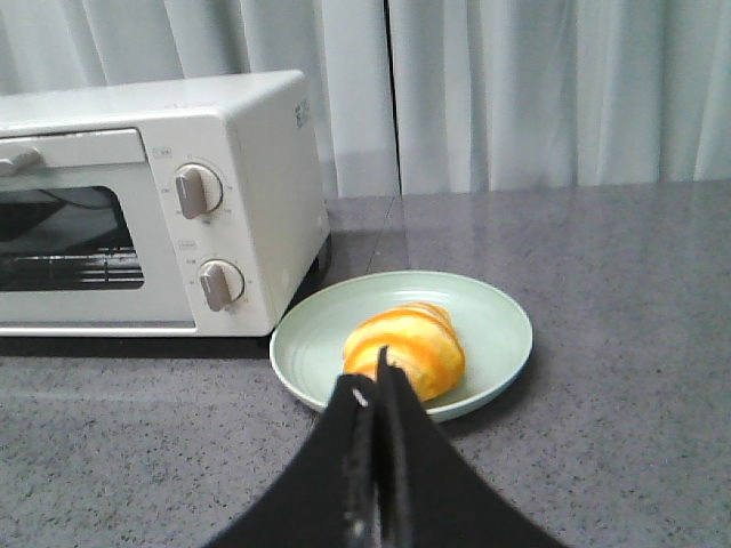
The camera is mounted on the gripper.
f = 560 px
In camera coordinates, the spot at pixel (337,188) has a depth of 80.6 cm.
Measured from the camera, the spot at pixel (505,298) is 45.4 cm away.
Seen from the camera, of the spot at pixel (613,145) and the spot at pixel (720,462) the further one is the spot at pixel (613,145).
The image puts the spot at pixel (197,220) at a depth of 40.2 cm.
